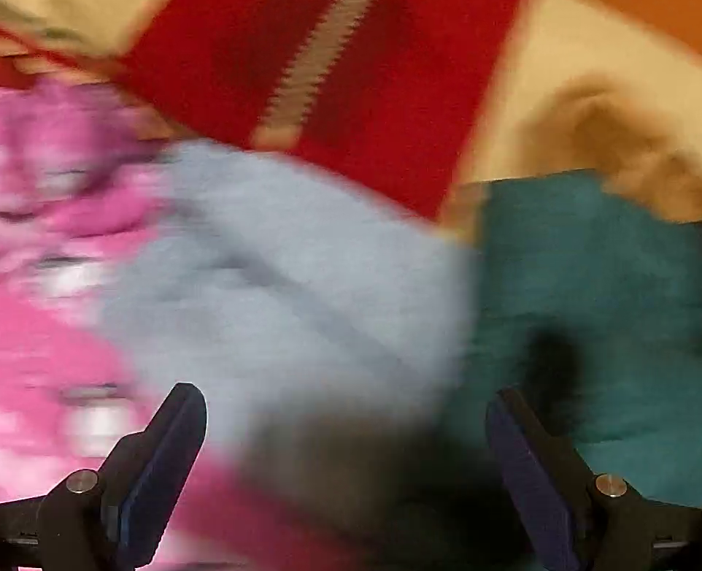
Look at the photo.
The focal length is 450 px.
Give me the depth of pixel <487, 119>.
about 302 millimetres
Is there a grey sweatshirt in view?
yes
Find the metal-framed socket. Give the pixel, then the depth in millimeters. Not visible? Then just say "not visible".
not visible
Work out how far pixel <52, 253> is from the camera's viewpoint.
about 254 millimetres
